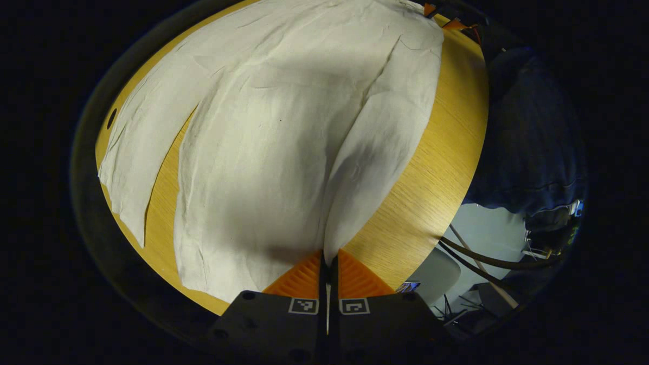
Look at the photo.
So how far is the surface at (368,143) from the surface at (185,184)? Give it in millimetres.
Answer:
Approx. 159 millimetres
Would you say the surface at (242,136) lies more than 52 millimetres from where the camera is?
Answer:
Yep
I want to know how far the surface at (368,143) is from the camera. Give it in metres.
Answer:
Approx. 0.12 metres
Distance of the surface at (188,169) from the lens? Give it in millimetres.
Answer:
Approx. 115 millimetres
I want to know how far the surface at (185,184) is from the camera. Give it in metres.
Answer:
Approx. 0.11 metres
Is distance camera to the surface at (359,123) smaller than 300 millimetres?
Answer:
Yep
